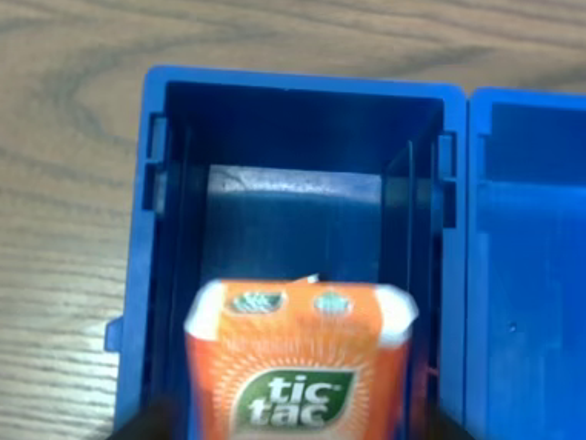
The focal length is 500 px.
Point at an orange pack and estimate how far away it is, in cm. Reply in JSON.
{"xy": [297, 345], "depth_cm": 7.7}
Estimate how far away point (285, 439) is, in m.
0.08
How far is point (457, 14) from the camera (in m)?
0.25
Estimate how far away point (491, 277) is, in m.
0.23
